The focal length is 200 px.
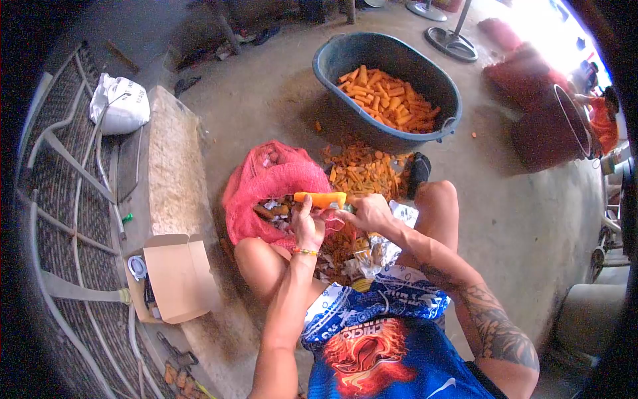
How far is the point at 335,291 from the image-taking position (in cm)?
54.0

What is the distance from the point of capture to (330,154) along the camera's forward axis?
962mm

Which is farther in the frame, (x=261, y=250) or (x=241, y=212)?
(x=241, y=212)

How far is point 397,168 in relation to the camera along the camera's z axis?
929 mm

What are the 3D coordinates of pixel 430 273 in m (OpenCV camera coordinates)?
(0.231, 0.144, 0.396)

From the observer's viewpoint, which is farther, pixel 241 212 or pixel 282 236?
pixel 282 236

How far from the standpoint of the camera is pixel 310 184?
0.699 m

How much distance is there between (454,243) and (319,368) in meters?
0.419

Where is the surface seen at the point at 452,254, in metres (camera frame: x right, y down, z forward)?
(0.274, 0.099, 0.373)

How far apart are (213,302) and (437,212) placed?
838mm

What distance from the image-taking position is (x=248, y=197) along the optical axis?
2.397ft

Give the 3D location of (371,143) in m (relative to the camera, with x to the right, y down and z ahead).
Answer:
(0.221, -0.325, 0.956)

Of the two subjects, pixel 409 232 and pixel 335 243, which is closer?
pixel 409 232

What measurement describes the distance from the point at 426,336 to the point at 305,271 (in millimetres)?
331

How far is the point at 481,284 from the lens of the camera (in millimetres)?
301

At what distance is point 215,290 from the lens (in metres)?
0.682

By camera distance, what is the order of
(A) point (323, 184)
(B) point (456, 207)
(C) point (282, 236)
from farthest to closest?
(C) point (282, 236)
(A) point (323, 184)
(B) point (456, 207)

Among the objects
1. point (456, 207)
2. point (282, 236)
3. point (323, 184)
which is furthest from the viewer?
point (282, 236)

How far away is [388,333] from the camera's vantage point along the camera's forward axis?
15.22 inches

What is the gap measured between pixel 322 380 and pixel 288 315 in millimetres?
170

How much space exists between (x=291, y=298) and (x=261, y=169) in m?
0.515

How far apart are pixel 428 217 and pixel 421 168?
52.7 centimetres

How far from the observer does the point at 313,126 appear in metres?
1.016
